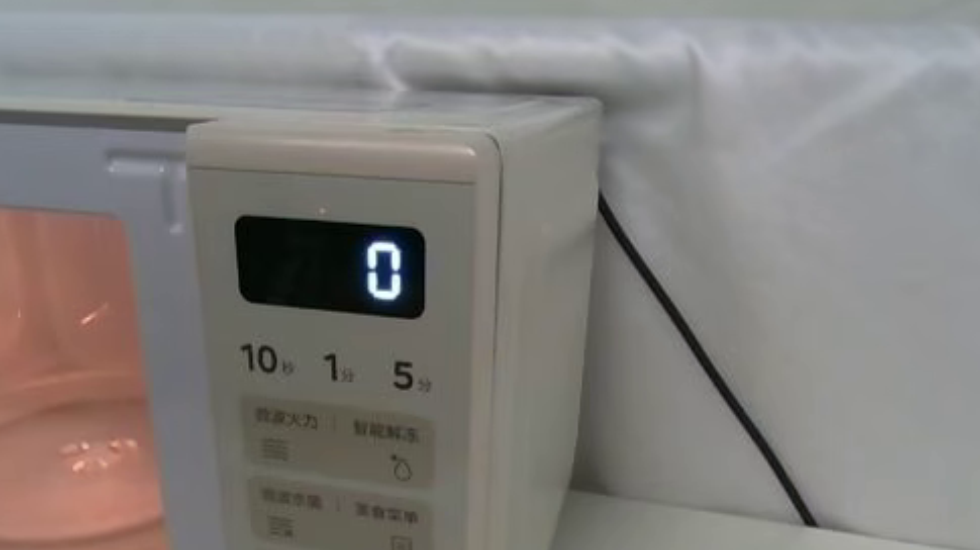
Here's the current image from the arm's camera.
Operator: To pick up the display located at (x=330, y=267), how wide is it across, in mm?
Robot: A grasp on the display located at (x=330, y=267) requires a jaw opening of about 23 millimetres.
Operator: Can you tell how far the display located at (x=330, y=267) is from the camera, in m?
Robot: The display located at (x=330, y=267) appears at a camera distance of 0.207 metres.
